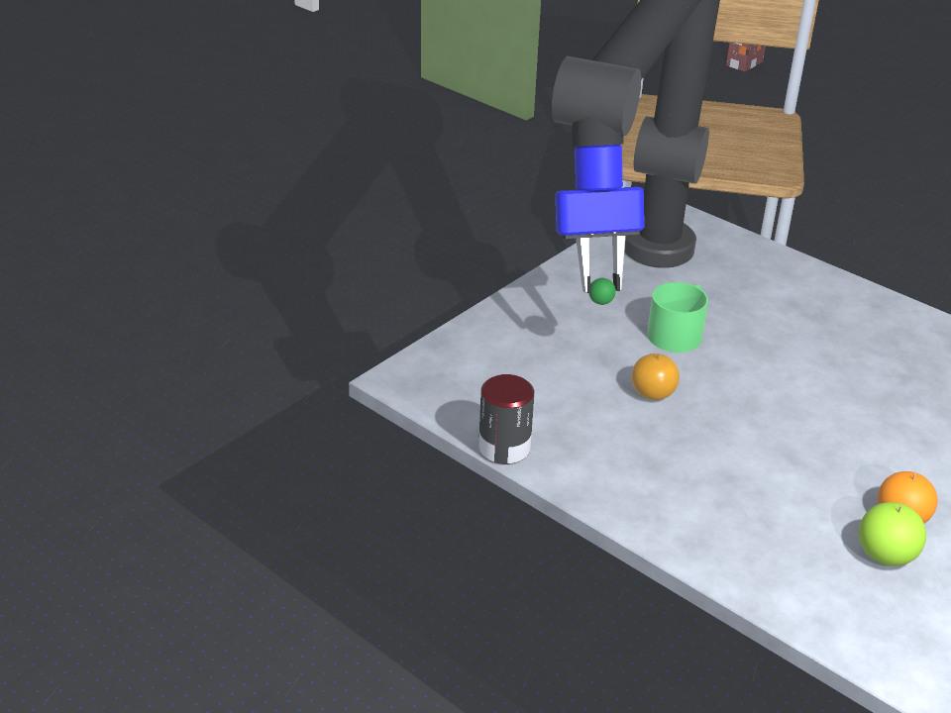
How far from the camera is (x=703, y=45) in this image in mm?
2104

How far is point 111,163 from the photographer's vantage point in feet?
12.75

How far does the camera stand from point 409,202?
3.75 meters

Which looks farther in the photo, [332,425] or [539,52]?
[539,52]

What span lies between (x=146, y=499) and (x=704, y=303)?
1.29 metres

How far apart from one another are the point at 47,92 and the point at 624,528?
3158 mm

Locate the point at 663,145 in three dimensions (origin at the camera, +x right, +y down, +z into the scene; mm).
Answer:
(311, -350, 2172)

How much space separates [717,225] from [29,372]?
164.5 cm

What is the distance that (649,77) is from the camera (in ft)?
14.74

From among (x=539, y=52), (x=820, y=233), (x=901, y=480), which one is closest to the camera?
(x=901, y=480)

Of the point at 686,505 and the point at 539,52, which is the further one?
the point at 539,52

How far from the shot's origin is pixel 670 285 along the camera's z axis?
2109 millimetres

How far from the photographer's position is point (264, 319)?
10.707ft

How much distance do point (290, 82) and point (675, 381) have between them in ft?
9.05

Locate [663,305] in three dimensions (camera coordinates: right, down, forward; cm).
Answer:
(30.5, -8.3, 212.9)

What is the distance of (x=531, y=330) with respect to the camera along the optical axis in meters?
2.12

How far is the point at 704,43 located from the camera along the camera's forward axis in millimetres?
2103
